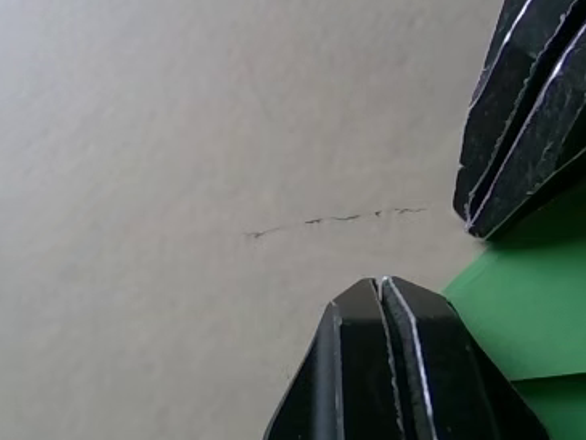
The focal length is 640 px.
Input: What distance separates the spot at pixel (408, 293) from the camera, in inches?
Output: About 3 inches.
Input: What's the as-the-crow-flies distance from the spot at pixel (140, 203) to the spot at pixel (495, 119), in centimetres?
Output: About 7 centimetres.
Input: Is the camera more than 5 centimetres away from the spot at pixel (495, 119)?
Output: Yes.
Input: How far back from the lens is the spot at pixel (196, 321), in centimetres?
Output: About 11 centimetres.
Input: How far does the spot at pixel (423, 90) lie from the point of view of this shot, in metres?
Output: About 0.12 metres.
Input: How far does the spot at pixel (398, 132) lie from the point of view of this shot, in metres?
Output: About 0.12 metres.
